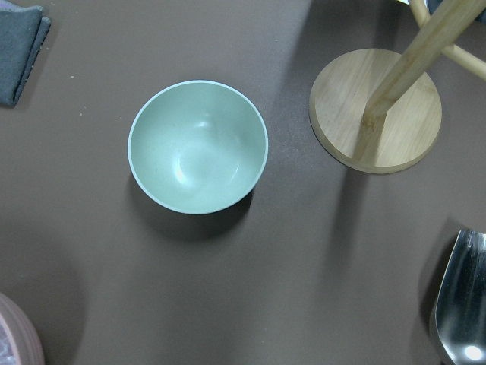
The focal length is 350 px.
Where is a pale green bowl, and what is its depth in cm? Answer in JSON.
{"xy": [198, 138], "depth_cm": 38.6}
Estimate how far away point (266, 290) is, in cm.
35.8
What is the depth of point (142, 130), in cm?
34.8
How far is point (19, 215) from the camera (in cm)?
37.5
